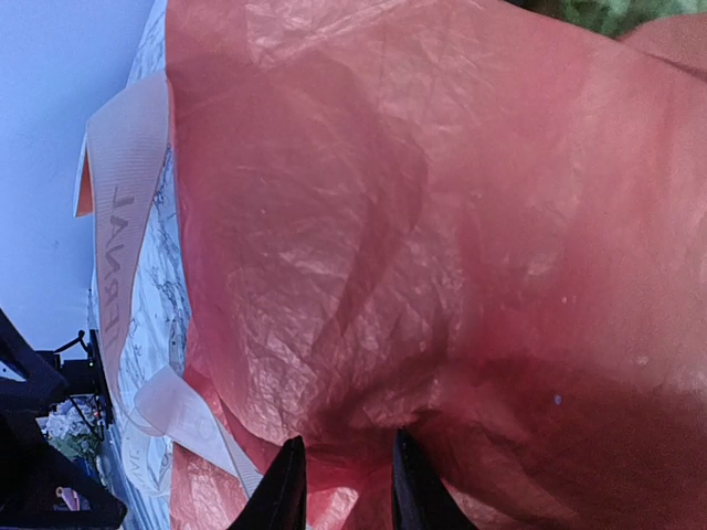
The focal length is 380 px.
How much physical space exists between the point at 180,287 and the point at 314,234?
0.157 meters

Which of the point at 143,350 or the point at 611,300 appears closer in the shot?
the point at 611,300

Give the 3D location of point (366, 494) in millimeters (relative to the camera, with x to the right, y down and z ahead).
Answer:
(7, 69, 99)

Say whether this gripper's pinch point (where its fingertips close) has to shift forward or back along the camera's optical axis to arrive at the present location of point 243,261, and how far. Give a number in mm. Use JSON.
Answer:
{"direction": "forward", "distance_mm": 23}

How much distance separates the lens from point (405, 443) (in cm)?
8.5

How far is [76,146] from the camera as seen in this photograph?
0.551 metres

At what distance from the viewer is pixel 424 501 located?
0.206 feet

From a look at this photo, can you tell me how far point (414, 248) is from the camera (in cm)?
8.8

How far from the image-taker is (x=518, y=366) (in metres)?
0.072

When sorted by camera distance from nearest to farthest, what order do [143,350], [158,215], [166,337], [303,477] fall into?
[303,477] < [166,337] < [158,215] < [143,350]

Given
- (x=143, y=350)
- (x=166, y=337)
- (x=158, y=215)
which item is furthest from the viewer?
(x=143, y=350)

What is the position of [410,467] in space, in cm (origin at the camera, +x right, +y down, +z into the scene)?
(1.5, 4.6, 7.5)

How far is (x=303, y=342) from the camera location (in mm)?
105

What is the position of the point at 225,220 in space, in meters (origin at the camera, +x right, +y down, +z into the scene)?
(-0.038, -0.013, 0.119)

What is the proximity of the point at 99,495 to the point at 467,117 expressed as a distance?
0.215 m

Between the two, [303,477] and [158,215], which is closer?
[303,477]

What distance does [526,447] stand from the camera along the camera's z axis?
0.069m

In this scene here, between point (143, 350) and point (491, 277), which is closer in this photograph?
point (491, 277)

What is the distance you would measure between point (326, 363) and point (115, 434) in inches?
21.62

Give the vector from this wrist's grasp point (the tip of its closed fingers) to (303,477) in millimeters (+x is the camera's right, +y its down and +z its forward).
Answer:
(-11, 2, -8)

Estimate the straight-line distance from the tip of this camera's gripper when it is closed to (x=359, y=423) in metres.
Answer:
0.009

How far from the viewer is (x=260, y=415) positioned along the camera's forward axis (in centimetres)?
11.3

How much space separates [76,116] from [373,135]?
0.688 metres

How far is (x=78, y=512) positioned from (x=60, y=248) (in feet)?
2.195

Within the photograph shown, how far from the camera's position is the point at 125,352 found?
0.364 meters

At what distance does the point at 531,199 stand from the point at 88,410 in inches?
29.16

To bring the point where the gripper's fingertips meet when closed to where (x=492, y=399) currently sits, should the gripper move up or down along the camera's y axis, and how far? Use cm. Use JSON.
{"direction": "up", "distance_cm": 2.2}
